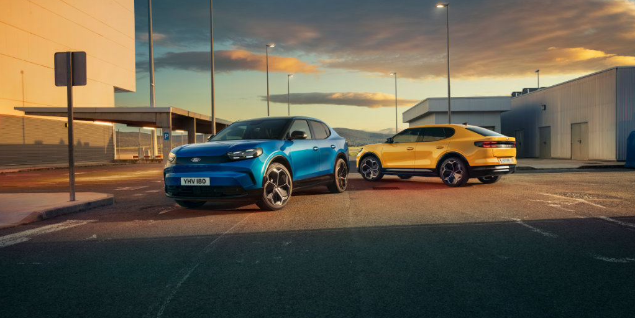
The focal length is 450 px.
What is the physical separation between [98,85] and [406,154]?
34.6m

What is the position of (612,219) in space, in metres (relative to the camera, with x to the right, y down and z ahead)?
(4.37, 0.90, 6.66)

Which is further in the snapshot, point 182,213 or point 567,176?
point 567,176

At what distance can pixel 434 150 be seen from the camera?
12.3 metres

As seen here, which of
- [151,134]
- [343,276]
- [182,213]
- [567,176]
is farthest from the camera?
[151,134]

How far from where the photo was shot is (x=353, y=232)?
6020mm

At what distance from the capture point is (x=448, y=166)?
39.7 feet

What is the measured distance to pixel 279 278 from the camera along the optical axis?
398cm

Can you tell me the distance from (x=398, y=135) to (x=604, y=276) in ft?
32.2

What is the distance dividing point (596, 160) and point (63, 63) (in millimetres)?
26358

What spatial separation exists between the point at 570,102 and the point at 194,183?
28160 millimetres

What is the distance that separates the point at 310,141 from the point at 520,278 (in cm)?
589

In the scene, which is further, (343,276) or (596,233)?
(596,233)

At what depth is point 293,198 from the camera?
9841 mm

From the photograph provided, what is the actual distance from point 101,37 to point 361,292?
4295 cm

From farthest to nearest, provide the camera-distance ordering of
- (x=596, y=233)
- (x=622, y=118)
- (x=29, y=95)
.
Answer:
(x=29, y=95), (x=622, y=118), (x=596, y=233)

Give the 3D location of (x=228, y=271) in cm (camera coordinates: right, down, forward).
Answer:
(-82, 104, 423)

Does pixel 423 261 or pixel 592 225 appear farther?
pixel 592 225

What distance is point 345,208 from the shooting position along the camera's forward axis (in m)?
8.17

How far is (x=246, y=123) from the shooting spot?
9.26 metres

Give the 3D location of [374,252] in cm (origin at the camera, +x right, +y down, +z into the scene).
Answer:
(62, 101, 488)

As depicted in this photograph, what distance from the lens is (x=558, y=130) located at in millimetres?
30180

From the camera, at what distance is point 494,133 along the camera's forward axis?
462 inches
